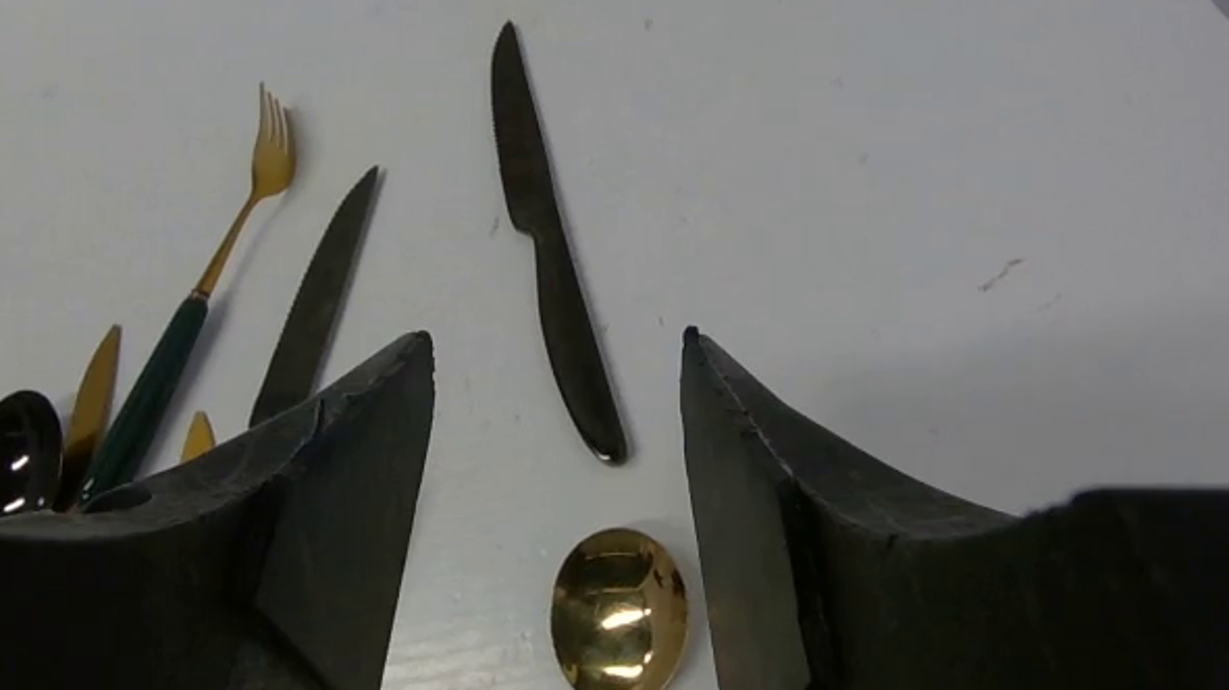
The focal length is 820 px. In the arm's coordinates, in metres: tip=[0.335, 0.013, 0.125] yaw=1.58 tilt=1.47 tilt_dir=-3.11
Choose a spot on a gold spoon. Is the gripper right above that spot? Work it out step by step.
Gold spoon: at (618, 595)
Spot straight below the gripper: (649, 529)
Error right in the image ≈ -0.007 m
Error up in the image ≈ -0.021 m
Image right, in the arm's axes = (cos(yaw), sin(yaw)) = (cos(1.58), sin(1.58)) = (-0.009, 1.000)
Image up, in the arm's axes = (-sin(yaw), cos(yaw)) = (-1.000, -0.009)
Move = error right * image right + error up * image up = -0.007 * (-0.009, 1.000) + (-0.021) * (-1.000, -0.009) = (0.021, -0.007) m
Goal = tip + move = (0.335, 0.013) + (0.021, -0.007) = (0.356, 0.006) m
Distance to move = sqrt(0.021^2 + (-0.007)^2) = 0.022 m
Lined up (within 0.02 m)? 0.022 >= 0.02, so no
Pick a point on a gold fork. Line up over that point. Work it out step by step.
Gold fork: at (129, 439)
Spot straight below the gripper: (649, 529)
Error right in the image ≈ -0.181 m
Error up in the image ≈ 0.036 m
Image right, in the arm's axes = (cos(yaw), sin(yaw)) = (cos(1.58), sin(1.58)) = (-0.009, 1.000)
Image up, in the arm's axes = (-sin(yaw), cos(yaw)) = (-1.000, -0.009)
Move = error right * image right + error up * image up = -0.181 * (-0.009, 1.000) + 0.036 * (-1.000, -0.009) = (-0.034, -0.181) m
Goal = tip + move = (0.335, 0.013) + (-0.034, -0.181) = (0.301, -0.168) m
Distance to move = sqrt((-0.034)^2 + (-0.181)^2) = 0.184 m
Lined up before moving (within 0.02 m)? 0.184 >= 0.02, so no
